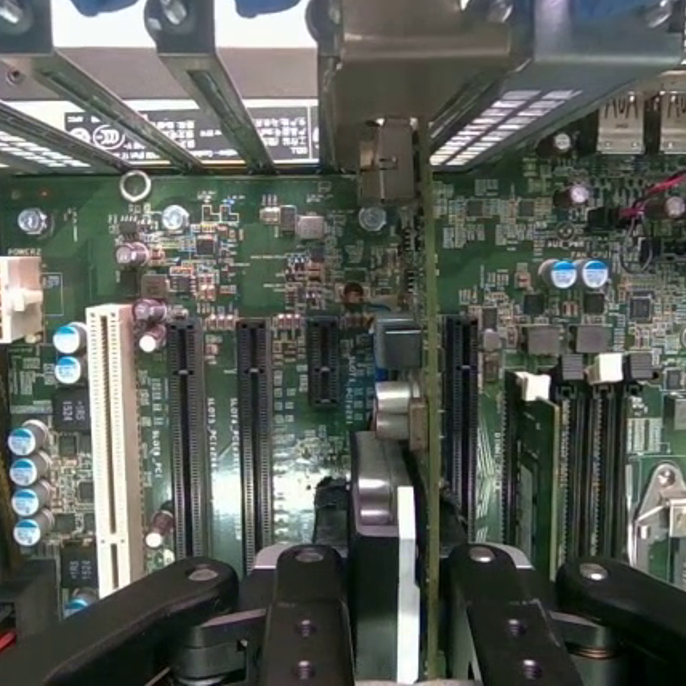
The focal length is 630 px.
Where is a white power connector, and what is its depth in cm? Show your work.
Pixel: (20, 276)
Edges: (1, 257), (1, 343)
Apparent size = 343 - 257 = 86 px
Actual size ~ 2.3 cm
Depth = focal length * actual size / apparent size = 630 * 2.3 / 86 = 16.8 cm
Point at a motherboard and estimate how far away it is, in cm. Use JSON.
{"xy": [649, 374], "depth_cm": 17.9}
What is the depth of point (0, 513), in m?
0.19
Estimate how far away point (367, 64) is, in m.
0.09
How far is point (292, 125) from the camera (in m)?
0.13
